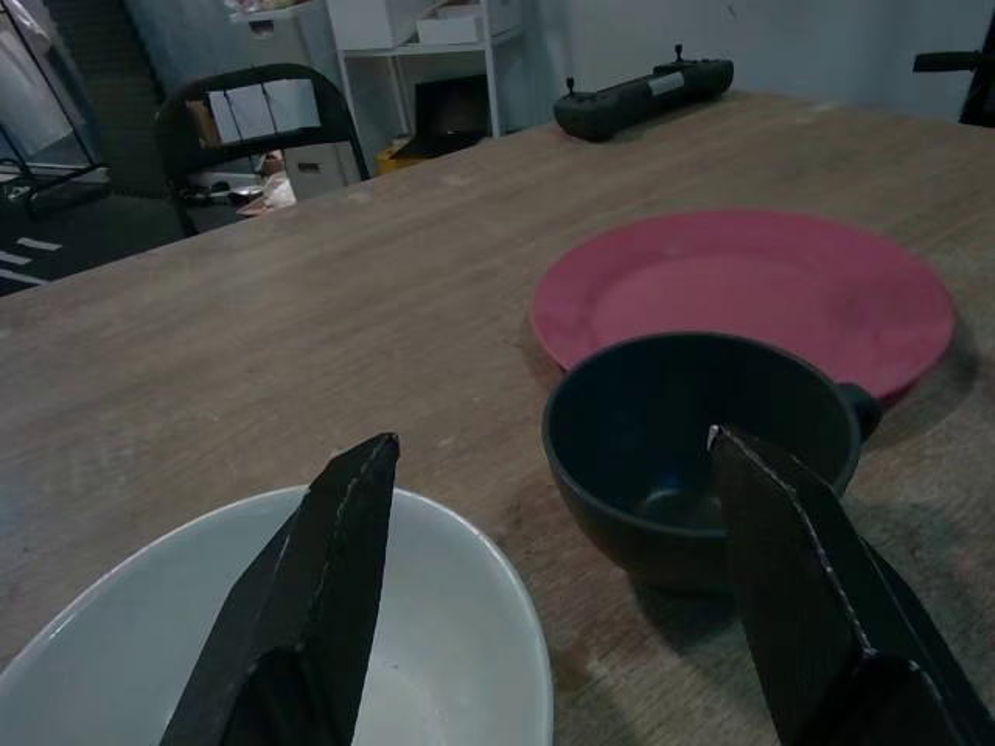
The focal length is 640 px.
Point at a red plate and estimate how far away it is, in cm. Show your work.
Location: (820, 288)
Endpoints: (544, 277), (953, 316)
Span in the image = sqrt((953 - 544)^2 + (316 - 277)^2) = 411 px
Actual span: about 21.4 cm
Depth = focal length * actual span / span in the image = 640 * 21.4 / 411 = 33.3 cm
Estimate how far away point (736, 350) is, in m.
0.233
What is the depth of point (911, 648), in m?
0.063
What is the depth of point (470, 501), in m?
0.269
